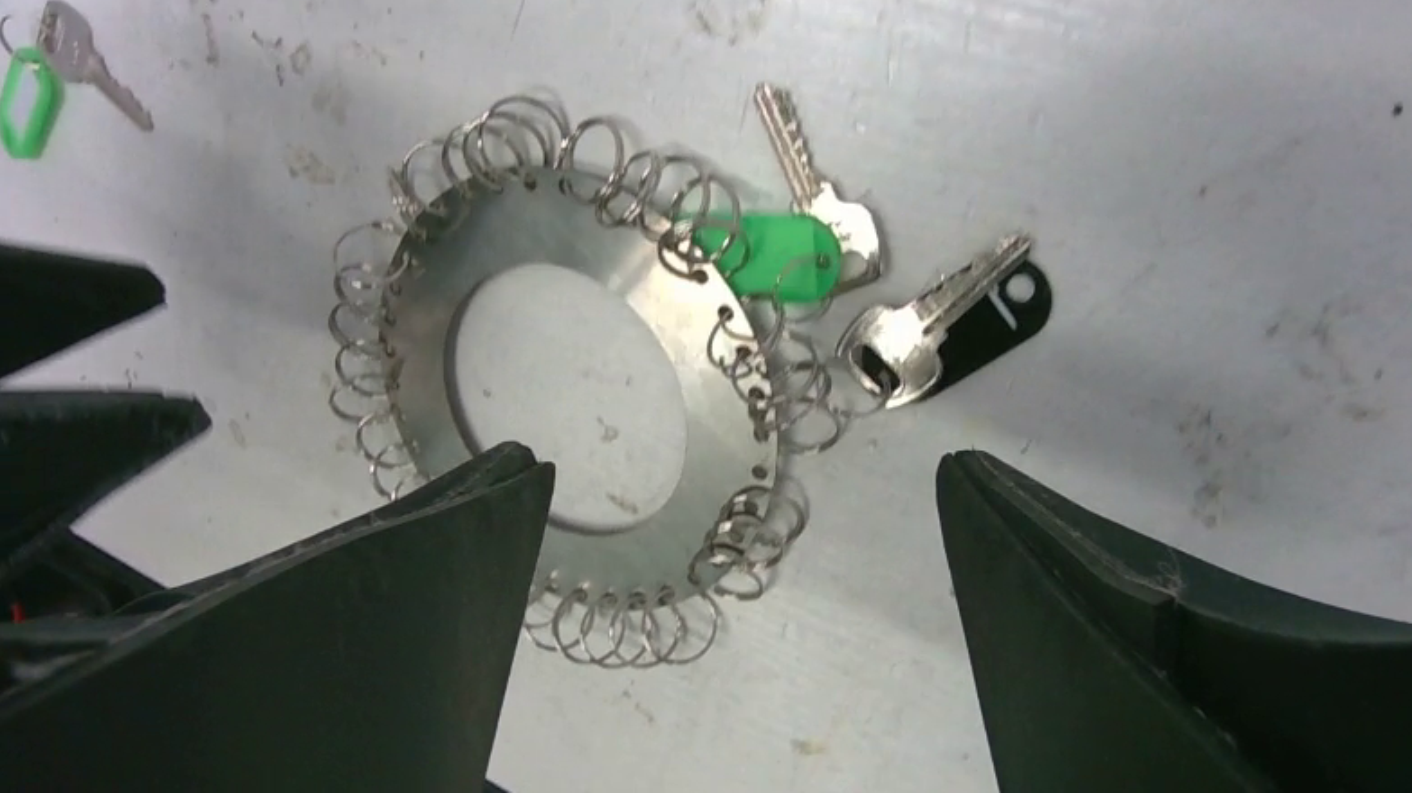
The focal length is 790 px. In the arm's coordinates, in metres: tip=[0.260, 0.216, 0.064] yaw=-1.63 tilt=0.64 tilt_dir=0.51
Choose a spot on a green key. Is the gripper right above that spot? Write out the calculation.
Green key: at (796, 247)
Where the gripper would land: (830, 357)
Gap right in the image ≈ -0.009 m
Gap up in the image ≈ 0.028 m
Image right, in the arm's axes = (cos(yaw), sin(yaw)) = (cos(-1.63), sin(-1.63)) = (-0.059, -0.998)
Image up, in the arm's axes = (-sin(yaw), cos(yaw)) = (0.998, -0.059)
Move = gap right · image right + gap up · image up = -0.009 · (-0.059, -0.998) + 0.028 · (0.998, -0.059) = (0.028, 0.007) m
Target = tip + move = (0.260, 0.216) + (0.028, 0.007) = (0.288, 0.223) m
Distance to move = √(0.028² + 0.007²) = 0.029 m
Lined up (within 0.02 m)? 0.029 ≥ 0.02, so no
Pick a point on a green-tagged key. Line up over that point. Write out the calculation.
Green-tagged key: at (31, 89)
Where the gripper would land: (830, 357)
Gap right in the image ≈ -0.303 m
Gap up in the image ≈ 0.065 m
Image right, in the arm's axes = (cos(yaw), sin(yaw)) = (cos(-1.63), sin(-1.63)) = (-0.059, -0.998)
Image up, in the arm's axes = (-sin(yaw), cos(yaw)) = (0.998, -0.059)
Move = gap right · image right + gap up · image up = -0.303 · (-0.059, -0.998) + 0.065 · (0.998, -0.059) = (0.083, 0.299) m
Target = tip + move = (0.260, 0.216) + (0.083, 0.299) = (0.343, 0.515) m
Distance to move = √(0.083² + 0.299²) = 0.310 m
Lined up to begin with (within 0.02 m)? 0.310 ≥ 0.02, so no
